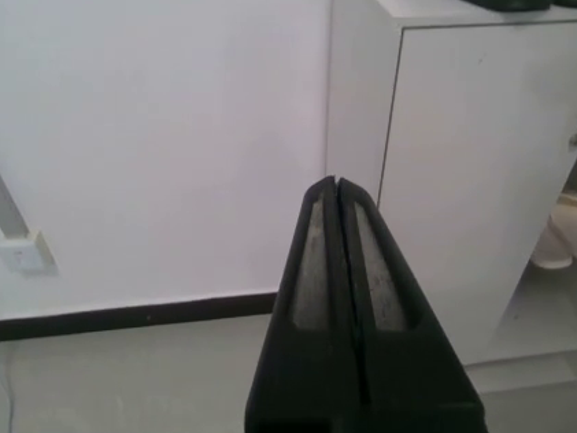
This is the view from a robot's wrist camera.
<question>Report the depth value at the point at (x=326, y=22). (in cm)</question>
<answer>71.9</answer>
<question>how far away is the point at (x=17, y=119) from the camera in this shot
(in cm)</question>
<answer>74.6</answer>
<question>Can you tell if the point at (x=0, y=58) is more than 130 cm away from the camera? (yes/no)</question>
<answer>no</answer>
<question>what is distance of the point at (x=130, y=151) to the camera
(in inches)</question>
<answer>31.9</answer>
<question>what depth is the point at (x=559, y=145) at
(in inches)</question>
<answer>21.9</answer>
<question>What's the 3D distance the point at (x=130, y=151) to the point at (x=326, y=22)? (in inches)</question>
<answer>16.1</answer>
